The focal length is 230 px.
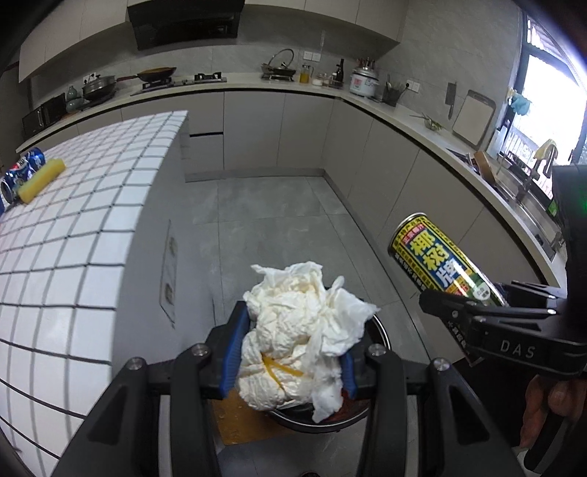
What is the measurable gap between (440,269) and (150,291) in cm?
31.8

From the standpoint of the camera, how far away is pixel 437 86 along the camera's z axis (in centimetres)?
103.5

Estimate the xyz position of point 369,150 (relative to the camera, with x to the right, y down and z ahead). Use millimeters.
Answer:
(523, -620, 1238)

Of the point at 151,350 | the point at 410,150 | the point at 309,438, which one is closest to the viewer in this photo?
the point at 151,350

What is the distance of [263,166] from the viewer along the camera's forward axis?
1.77 meters

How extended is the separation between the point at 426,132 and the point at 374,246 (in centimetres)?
80.4

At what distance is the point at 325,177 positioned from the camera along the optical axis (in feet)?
6.37

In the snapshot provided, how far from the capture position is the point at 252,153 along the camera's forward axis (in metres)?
1.66

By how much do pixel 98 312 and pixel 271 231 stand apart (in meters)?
1.34

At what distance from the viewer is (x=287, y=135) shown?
5.247 ft

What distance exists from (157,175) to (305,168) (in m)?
1.78

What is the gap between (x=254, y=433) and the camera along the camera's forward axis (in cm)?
38.1

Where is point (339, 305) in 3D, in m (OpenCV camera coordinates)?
(0.024, 0.024, 0.095)

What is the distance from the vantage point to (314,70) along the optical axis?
162.9cm

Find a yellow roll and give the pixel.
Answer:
(42, 180)

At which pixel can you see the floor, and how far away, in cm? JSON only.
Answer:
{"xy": [275, 220], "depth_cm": 150.8}

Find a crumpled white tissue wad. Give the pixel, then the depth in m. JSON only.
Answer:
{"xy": [298, 337], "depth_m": 0.089}

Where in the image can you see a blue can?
(22, 172)

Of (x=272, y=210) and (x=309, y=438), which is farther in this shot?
(x=272, y=210)

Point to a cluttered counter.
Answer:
(330, 87)

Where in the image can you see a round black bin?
(327,421)

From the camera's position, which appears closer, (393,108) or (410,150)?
(410,150)

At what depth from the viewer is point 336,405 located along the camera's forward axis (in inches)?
2.90
